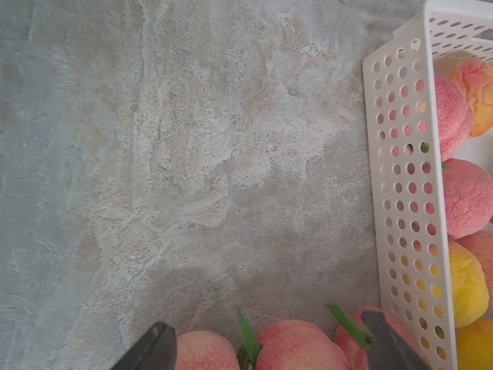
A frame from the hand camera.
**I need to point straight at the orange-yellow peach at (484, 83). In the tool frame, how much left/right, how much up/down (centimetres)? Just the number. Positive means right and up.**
[+19.1, +2.8]

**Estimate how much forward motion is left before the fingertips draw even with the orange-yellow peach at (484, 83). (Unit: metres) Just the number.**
0.207

